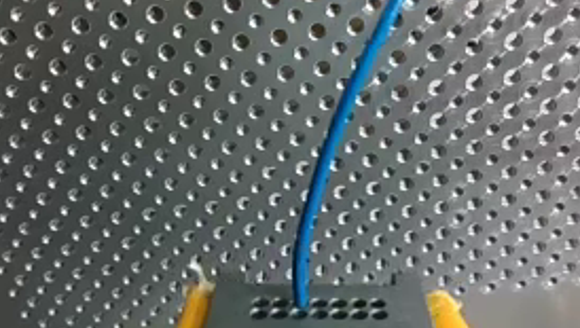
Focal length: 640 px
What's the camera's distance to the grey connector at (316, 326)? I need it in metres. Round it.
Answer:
0.11
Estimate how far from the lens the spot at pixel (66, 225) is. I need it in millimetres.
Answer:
405
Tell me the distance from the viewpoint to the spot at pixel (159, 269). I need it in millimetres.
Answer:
421
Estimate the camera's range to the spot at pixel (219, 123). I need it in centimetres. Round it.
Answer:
37
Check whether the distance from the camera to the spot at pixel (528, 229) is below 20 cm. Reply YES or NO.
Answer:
NO
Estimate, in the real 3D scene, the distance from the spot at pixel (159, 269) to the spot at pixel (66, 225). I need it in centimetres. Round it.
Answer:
6
